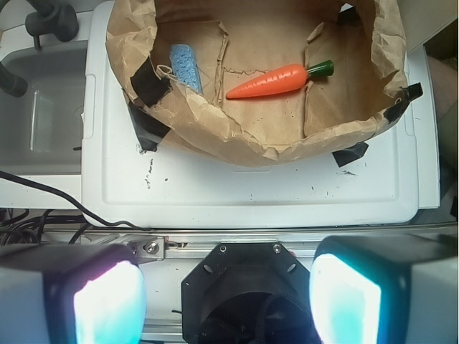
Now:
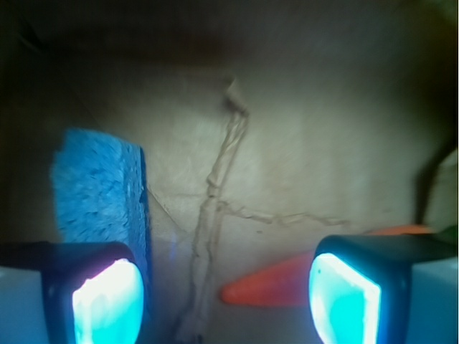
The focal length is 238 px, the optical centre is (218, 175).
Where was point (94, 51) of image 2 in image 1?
[171, 20]
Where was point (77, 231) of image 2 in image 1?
[179, 71]
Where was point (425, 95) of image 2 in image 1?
[306, 17]
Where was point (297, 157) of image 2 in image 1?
[250, 49]
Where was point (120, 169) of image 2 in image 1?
[189, 53]
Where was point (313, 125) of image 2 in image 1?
[255, 36]
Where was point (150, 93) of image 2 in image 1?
[193, 33]
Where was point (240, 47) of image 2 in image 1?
[224, 11]
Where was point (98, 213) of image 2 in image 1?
[185, 65]
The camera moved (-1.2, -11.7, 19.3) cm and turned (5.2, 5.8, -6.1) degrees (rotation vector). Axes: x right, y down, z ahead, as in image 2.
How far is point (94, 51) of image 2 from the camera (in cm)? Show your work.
In image 1: (171, 20)
Lens distortion: too large to triangulate
Estimated depth ≈ 10.0 cm
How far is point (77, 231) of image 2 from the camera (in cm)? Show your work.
In image 1: (179, 71)
Lens distortion: too large to triangulate
Estimated depth ≈ 7.7 cm
